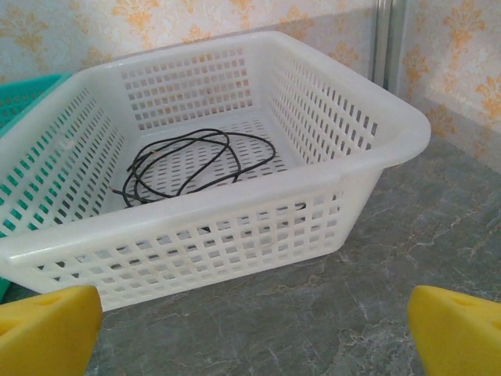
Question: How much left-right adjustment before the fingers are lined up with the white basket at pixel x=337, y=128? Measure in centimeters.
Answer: Roughly 6.4 cm to the right for the white basket at pixel x=337, y=128.

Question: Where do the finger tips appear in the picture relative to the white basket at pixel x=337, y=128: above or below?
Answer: In the picture, the finger tips are below the white basket at pixel x=337, y=128.

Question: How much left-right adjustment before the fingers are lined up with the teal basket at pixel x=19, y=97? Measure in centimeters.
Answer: Roughly 30.2 cm to the left for the teal basket at pixel x=19, y=97.

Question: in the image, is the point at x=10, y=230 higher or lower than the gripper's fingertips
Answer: The point at x=10, y=230 is higher in the image.

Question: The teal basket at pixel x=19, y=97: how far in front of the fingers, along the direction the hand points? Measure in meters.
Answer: I'd say 0.332 m.

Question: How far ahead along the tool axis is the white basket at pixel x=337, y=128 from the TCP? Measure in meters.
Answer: Around 0.163 m to go.

